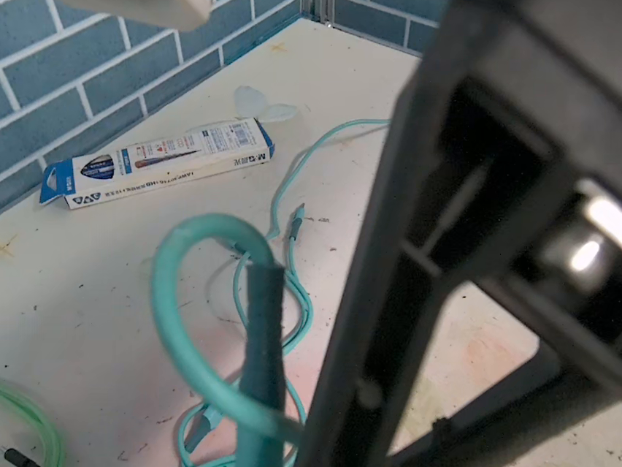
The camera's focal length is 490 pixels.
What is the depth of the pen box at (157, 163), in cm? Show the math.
True size ≈ 20.3 cm
Edges: (40, 192), (268, 136)
Apparent size = √((268 - 40)² + (192 - 136)²) = 235 px
Depth = focal length × true size / apparent size = 490 × 20.3 / 235 = 42.3 cm
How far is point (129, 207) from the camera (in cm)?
43.0
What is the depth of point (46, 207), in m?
0.43
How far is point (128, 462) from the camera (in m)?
0.30
